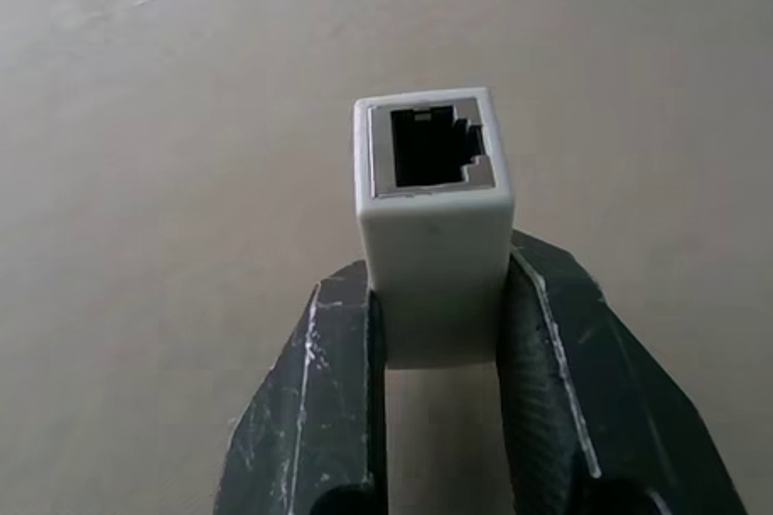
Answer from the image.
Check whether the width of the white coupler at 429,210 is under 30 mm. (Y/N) Y
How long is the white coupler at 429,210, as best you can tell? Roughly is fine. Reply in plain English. The estimate for the length of the white coupler at 429,210 is 38 mm.
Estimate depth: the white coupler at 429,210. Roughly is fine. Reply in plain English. Relative to the camera, the white coupler at 429,210 sits at a depth of 77 mm.
